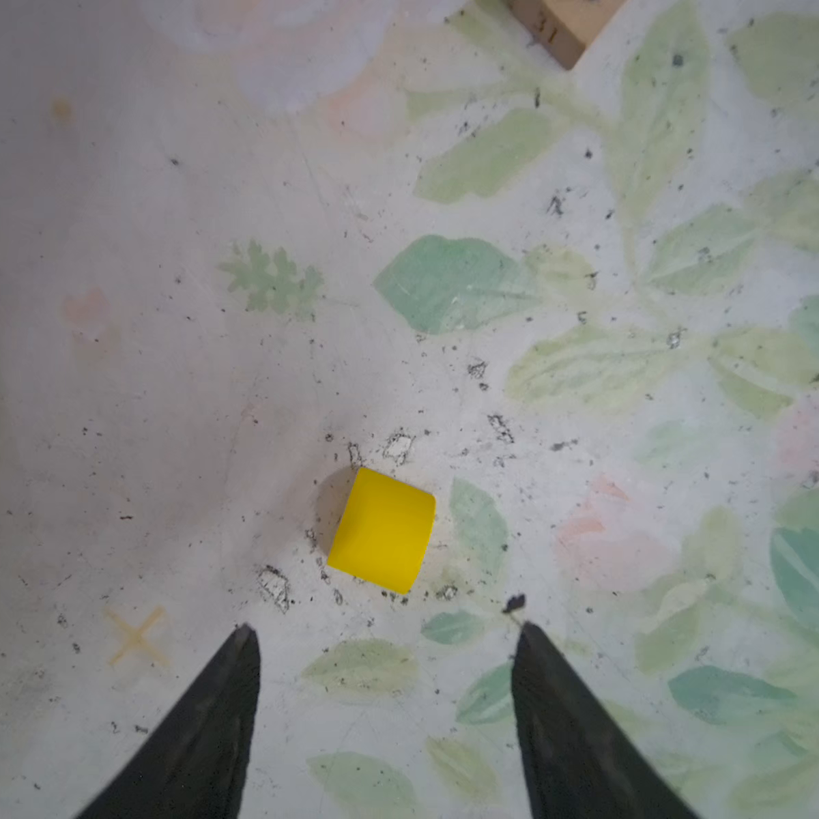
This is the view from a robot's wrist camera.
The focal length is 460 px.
I want to know the distance between the gripper fingertips and the yellow block at x=379, y=547. 2.3 inches
